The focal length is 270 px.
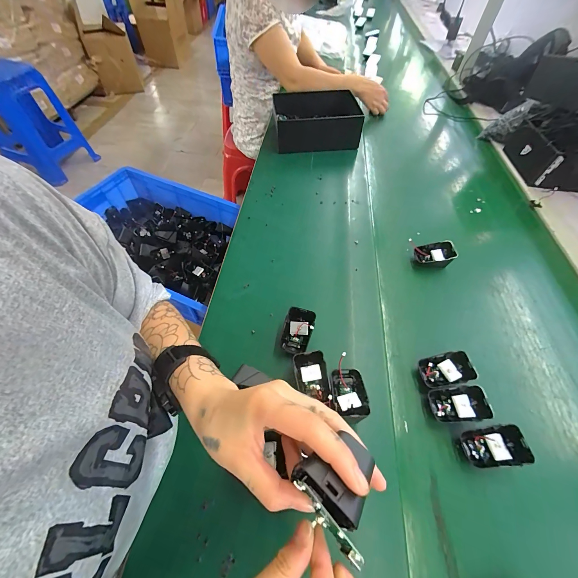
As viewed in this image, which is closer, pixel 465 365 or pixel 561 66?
pixel 465 365

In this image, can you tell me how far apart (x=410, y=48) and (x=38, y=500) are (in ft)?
8.373

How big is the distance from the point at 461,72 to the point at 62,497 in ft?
5.519

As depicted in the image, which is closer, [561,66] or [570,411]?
[570,411]

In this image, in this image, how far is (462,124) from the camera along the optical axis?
964 millimetres

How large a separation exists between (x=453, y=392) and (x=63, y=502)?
42.8 centimetres

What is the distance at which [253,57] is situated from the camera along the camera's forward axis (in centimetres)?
90.9

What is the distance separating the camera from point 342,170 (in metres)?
0.709

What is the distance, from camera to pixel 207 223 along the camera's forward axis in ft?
3.323

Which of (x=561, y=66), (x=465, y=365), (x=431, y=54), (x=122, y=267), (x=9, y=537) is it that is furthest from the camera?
(x=431, y=54)

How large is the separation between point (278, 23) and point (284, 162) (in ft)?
1.443

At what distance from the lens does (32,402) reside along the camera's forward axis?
0.530 ft

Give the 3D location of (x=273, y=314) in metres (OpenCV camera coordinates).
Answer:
(-0.027, 0.043, 0.463)

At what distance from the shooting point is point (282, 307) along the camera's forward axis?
473mm

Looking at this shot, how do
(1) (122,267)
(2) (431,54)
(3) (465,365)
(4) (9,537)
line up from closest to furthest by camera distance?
(4) (9,537) < (1) (122,267) < (3) (465,365) < (2) (431,54)

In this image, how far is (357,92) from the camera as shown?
86.1cm

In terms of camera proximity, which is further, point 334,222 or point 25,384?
point 334,222

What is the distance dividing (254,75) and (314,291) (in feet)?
3.026

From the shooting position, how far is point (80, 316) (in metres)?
0.197

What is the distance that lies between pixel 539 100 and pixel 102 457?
3.836 ft

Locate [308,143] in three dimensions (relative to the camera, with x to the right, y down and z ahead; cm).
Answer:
(5.3, -40.2, 74.4)

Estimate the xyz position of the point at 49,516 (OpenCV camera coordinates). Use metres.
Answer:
(-0.147, 0.140, 0.166)

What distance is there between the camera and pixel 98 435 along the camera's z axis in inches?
7.87
